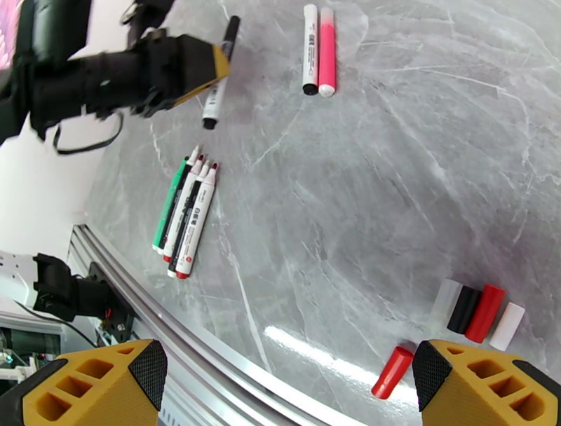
In this photo, of the surface at x=459, y=127 and the surface at x=151, y=410, the more distant one is the surface at x=459, y=127.
The range from the camera to the surface at x=393, y=82 is 23 cm.
The distance from the camera to the surface at x=288, y=167 comes out to 27 cm.
